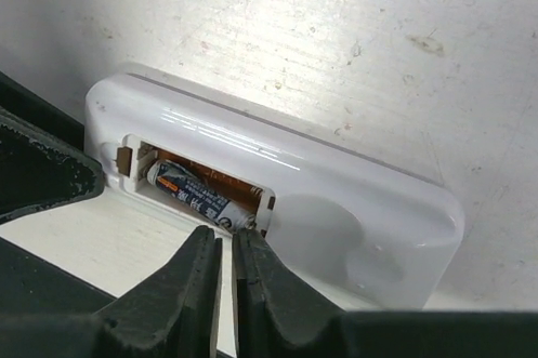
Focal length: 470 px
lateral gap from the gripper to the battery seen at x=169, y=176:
1.9 cm to the left
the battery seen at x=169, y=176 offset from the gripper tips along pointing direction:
2.2 cm
